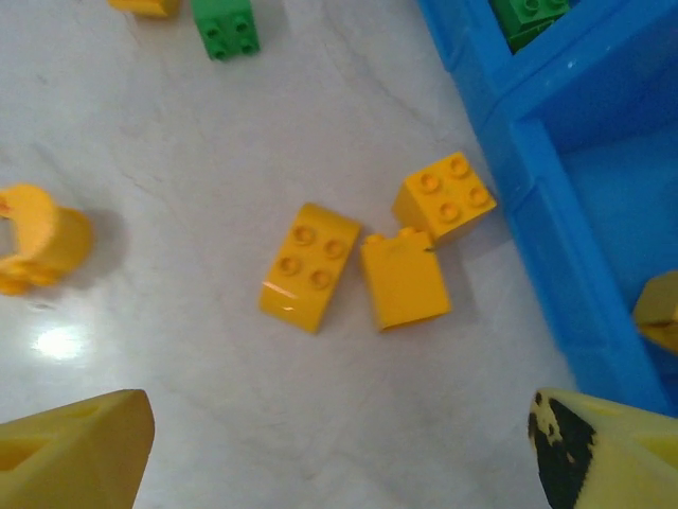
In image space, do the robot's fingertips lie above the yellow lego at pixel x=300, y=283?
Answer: No.
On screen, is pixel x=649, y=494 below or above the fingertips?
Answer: Pixel x=649, y=494 appears below the fingertips in the picture.
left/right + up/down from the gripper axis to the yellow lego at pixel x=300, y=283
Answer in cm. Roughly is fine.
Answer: In the end effector's frame, pointing the fingers straight at the yellow lego at pixel x=300, y=283 calls for a shift of 2 centimeters left and 3 centimeters down.
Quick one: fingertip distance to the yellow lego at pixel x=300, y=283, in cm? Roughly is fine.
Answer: That's about 11 centimeters.
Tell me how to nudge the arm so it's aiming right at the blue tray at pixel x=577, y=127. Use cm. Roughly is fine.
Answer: The offset is 11 centimeters right and 4 centimeters up.
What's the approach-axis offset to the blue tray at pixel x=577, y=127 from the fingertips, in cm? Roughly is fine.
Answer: About 14 centimeters.
